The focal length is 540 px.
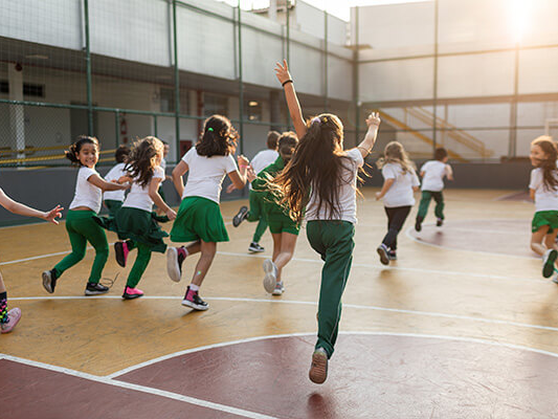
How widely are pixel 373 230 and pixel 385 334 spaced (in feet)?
18.2

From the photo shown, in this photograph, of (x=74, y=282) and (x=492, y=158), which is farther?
(x=492, y=158)

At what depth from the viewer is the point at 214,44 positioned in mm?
15177

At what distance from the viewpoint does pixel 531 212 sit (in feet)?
39.7

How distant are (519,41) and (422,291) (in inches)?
679

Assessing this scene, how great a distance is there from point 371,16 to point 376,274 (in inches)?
735

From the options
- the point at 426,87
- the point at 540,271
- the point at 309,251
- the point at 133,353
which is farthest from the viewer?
the point at 426,87

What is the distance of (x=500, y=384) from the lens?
3029 millimetres

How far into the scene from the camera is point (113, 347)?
3663 mm

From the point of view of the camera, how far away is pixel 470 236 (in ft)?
28.5

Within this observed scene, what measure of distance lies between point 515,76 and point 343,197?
18768 millimetres

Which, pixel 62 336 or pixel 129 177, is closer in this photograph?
pixel 62 336

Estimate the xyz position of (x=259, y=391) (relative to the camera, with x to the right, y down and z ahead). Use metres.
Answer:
(-0.11, 1.01, 2.97)

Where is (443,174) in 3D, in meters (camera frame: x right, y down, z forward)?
(3.00, -0.64, 9.74)

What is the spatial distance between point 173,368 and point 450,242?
19.0ft

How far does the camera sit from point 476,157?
23267 mm

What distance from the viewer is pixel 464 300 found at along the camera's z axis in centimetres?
489

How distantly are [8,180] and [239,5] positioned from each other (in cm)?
864

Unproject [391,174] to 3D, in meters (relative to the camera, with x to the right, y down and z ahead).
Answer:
(1.40, -0.44, 6.68)

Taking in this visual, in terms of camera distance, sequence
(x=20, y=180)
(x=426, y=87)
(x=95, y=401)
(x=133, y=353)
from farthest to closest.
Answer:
1. (x=426, y=87)
2. (x=20, y=180)
3. (x=133, y=353)
4. (x=95, y=401)

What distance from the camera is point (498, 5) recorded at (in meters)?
20.2

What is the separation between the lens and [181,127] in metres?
18.7

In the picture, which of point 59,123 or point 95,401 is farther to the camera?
point 59,123
